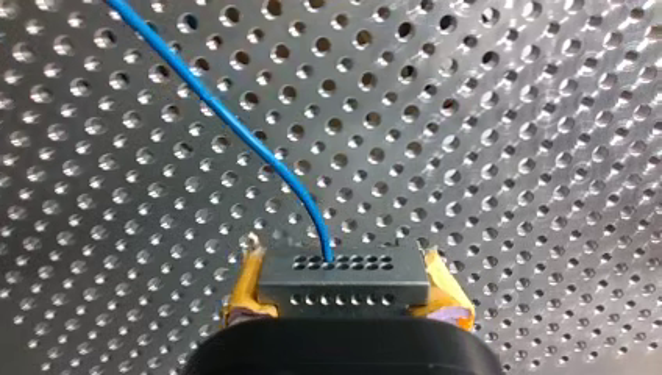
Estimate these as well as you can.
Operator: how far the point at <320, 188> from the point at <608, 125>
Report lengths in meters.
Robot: Roughly 0.16 meters in a straight line.
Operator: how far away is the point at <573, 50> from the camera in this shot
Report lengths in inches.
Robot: Roughly 9 inches.
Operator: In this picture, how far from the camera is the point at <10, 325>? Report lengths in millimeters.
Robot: Close to 295 millimeters.
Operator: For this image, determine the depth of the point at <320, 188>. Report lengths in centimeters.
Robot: Estimated at 26 centimeters.
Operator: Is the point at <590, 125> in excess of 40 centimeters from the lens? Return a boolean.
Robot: false
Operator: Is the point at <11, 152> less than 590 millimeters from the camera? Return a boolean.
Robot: true
